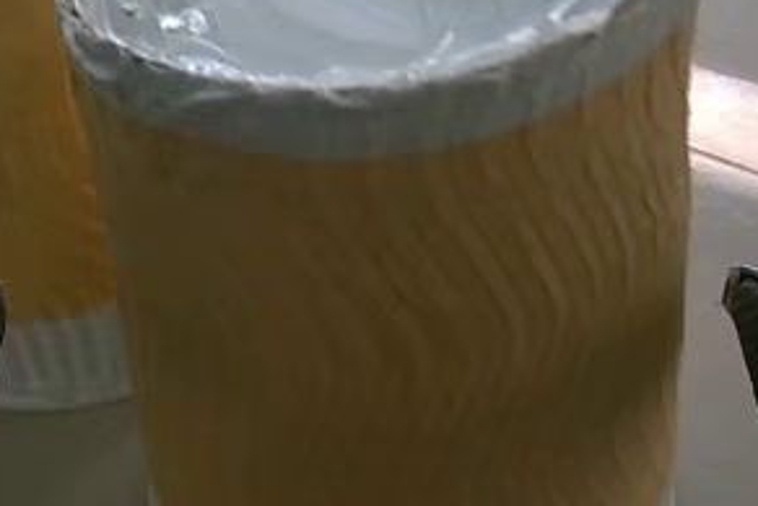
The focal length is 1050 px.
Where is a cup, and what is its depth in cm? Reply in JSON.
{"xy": [377, 24], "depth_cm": 8.2}
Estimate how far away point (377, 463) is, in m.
0.094
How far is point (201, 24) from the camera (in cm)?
8.5
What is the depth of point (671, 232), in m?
0.094
